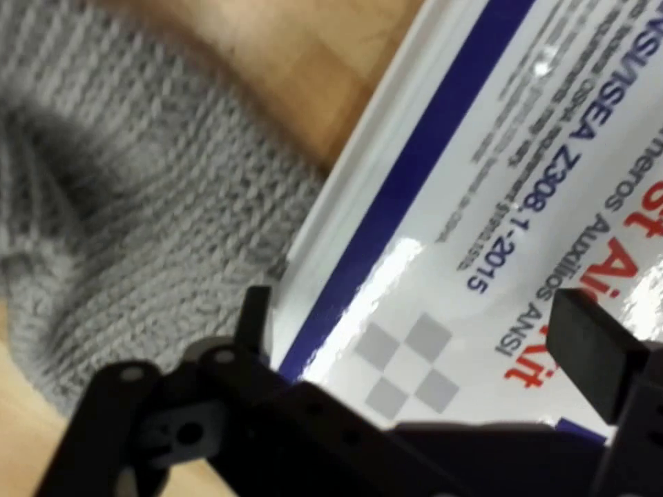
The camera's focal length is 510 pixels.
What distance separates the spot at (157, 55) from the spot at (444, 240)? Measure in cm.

~11 cm

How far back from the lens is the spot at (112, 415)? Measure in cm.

~9 cm

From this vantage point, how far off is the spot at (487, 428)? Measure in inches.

~4 in

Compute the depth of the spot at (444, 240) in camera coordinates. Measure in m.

~0.16 m

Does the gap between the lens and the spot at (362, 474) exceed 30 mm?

yes

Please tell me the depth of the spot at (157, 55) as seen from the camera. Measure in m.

~0.16 m

